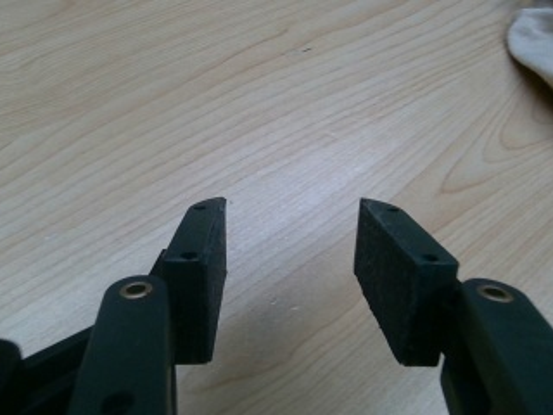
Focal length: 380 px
Query: quick check: the spot at column 305, row 265 or the spot at column 330, row 108 closer to cam?
Result: the spot at column 305, row 265
Query: Depth estimate for the spot at column 225, row 120, please.
Result: 7.0 inches
Query: what depth is the spot at column 457, row 319 at
Result: 2.8 inches
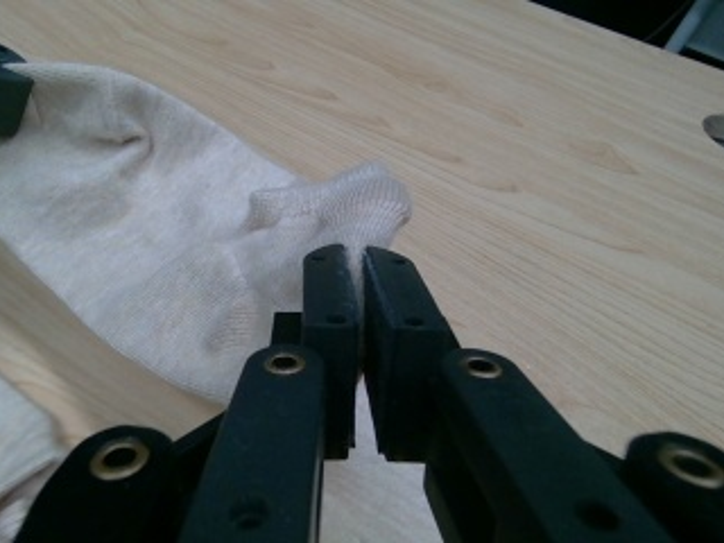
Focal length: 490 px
Query: quick check: the spot at column 256, row 139 or the sock seen at column 130, row 247 closer to cam?
Result: the sock seen at column 130, row 247
Query: Depth estimate for the spot at column 720, row 229, please.
Result: 10.5 inches
Query: what depth is the spot at column 523, row 449 at
Result: 2.2 inches
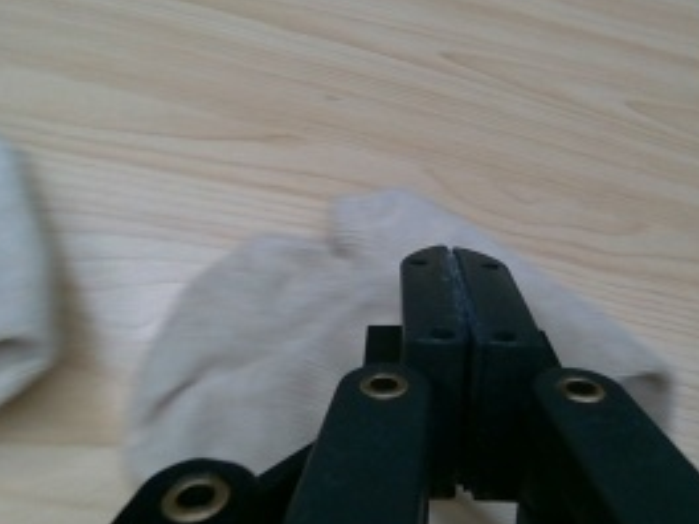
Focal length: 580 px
Query: quick check: the spot at column 41, row 239 or the spot at column 673, row 178 closer to cam?
Result: the spot at column 41, row 239
Query: Depth estimate for the spot at column 86, row 332, please.
Result: 6.3 inches
Query: what depth is the wooden table seen at column 372, row 67 at
Result: 8.7 inches
